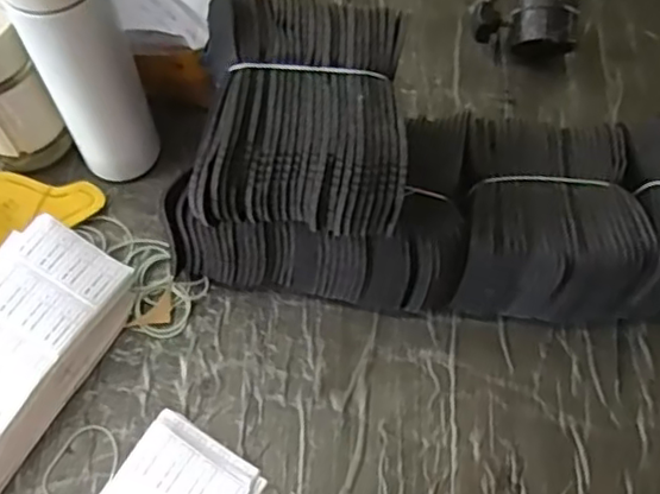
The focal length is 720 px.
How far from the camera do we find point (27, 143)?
21.62 inches

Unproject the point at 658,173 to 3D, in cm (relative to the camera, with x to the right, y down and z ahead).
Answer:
(22.4, -5.0, 50.6)

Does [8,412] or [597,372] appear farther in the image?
[597,372]

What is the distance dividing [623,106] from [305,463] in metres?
0.403

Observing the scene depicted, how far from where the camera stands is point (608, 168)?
1.693 ft

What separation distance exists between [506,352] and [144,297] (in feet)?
0.908

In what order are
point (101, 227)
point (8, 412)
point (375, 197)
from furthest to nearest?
point (101, 227), point (8, 412), point (375, 197)

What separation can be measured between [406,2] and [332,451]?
1.353 ft

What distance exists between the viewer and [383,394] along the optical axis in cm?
52.9

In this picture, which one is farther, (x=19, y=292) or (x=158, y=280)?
(x=158, y=280)

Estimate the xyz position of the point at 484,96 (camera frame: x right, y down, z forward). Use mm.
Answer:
(134, -131, 637)

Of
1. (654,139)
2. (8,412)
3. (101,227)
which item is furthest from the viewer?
(101,227)

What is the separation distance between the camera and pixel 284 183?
42.3 centimetres

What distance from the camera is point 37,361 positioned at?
0.483 metres

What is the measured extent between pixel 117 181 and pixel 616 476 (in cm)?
44.0

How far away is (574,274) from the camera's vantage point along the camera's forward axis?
0.484 m

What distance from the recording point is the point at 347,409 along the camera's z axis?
523 millimetres

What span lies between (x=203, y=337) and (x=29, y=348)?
0.124 metres

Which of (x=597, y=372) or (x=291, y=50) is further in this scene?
(x=597, y=372)

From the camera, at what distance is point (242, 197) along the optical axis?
1.400 ft

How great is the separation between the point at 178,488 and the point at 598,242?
1.062ft

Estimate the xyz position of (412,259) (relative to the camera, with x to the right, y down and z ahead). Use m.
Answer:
(0.054, 0.008, 0.483)

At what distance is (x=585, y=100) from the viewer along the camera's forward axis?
0.631 metres
